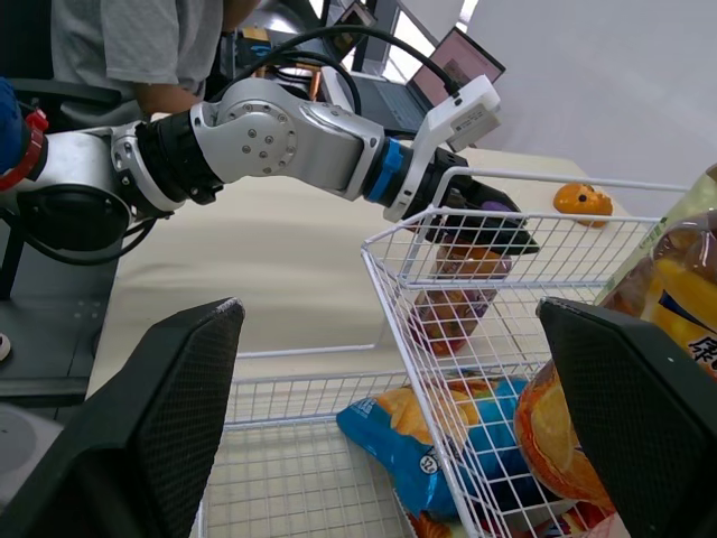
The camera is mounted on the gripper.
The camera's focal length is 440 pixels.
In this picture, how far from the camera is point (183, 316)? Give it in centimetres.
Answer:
8.1 cm
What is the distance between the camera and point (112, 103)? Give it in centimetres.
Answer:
83.0 cm
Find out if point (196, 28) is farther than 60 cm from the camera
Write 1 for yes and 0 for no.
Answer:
1
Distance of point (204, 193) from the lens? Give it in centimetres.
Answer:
33.3 cm
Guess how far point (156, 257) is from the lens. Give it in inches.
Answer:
17.4 in
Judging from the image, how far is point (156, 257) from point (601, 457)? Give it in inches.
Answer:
17.4 in
